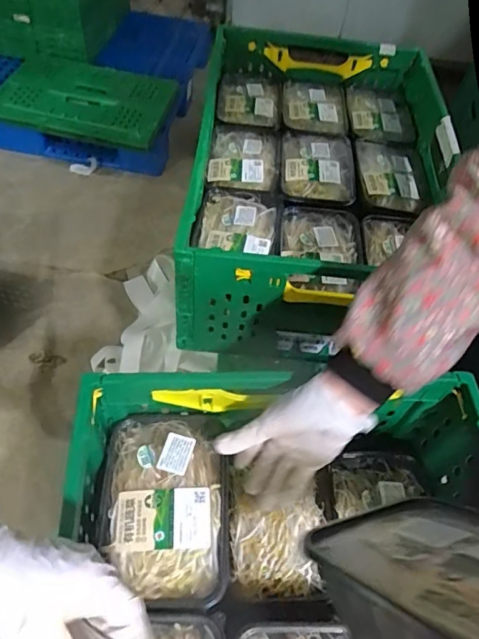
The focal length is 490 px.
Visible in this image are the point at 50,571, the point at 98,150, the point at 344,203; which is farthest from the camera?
the point at 98,150

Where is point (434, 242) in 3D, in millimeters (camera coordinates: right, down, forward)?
(163, -64, 407)

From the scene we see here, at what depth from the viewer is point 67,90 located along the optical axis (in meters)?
1.76

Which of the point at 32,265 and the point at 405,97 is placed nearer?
the point at 405,97

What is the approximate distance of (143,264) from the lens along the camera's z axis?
1600mm

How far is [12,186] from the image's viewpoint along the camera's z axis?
1.75 metres

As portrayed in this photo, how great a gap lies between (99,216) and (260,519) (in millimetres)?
1383

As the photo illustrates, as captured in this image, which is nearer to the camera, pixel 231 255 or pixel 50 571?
pixel 50 571

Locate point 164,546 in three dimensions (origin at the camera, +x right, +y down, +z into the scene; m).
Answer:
(-0.070, 0.212, 0.457)

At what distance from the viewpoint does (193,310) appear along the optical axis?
658 mm

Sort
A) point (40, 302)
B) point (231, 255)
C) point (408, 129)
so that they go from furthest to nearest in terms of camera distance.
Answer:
point (40, 302) → point (408, 129) → point (231, 255)

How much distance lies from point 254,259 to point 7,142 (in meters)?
1.60

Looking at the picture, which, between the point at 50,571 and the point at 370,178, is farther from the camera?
the point at 370,178

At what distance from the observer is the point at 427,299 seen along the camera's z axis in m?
0.40

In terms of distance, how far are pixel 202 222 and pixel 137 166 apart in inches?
47.75

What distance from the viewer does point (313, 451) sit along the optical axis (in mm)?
464

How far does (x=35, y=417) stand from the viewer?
1285 millimetres

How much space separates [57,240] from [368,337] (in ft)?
4.76

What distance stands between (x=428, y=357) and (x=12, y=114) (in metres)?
1.72

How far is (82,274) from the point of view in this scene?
154.2cm

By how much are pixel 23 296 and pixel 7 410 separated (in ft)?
1.21

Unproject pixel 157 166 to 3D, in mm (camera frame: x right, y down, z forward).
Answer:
(-310, -576, 1841)

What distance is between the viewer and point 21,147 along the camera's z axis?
5.959ft
